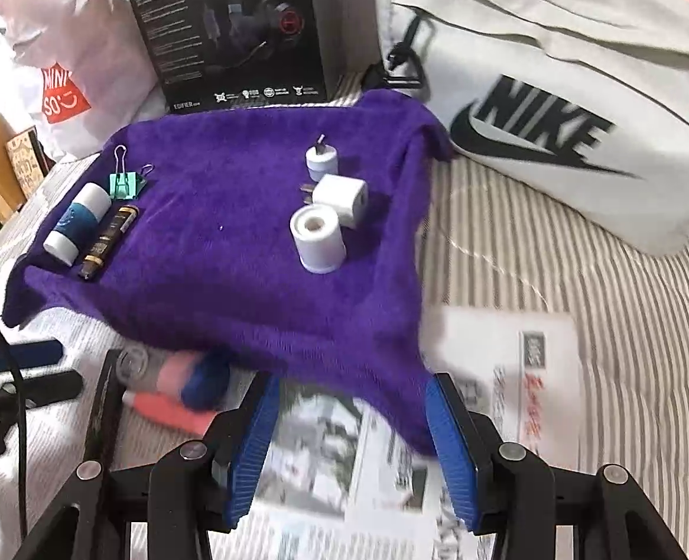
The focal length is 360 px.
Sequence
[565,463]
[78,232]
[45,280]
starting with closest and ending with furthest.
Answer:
[565,463], [45,280], [78,232]

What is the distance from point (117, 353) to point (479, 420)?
0.220 m

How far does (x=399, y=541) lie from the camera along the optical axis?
136mm

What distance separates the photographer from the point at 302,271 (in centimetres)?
22.8

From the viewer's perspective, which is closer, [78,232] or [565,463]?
[565,463]

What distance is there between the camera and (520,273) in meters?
0.214

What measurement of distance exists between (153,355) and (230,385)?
6.2cm

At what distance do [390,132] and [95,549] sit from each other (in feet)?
0.966

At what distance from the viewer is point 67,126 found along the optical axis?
0.330 metres

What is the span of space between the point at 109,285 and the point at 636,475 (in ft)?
1.249

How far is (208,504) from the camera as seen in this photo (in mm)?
63

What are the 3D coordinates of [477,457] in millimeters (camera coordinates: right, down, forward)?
(31, 41, 73)

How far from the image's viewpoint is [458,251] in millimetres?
230

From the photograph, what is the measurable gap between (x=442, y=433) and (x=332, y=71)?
0.390 metres

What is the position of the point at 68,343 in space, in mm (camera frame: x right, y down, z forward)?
(-219, 49, 224)

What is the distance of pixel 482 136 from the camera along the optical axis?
24.0cm

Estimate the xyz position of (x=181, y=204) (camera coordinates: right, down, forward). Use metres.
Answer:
(-0.140, -0.065, 0.284)

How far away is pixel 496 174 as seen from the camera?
0.886 feet

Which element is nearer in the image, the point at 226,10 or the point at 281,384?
the point at 281,384

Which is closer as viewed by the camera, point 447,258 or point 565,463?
point 565,463

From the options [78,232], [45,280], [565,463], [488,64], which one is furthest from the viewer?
[78,232]

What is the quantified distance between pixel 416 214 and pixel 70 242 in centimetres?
28.8

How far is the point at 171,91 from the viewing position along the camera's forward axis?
1.208ft
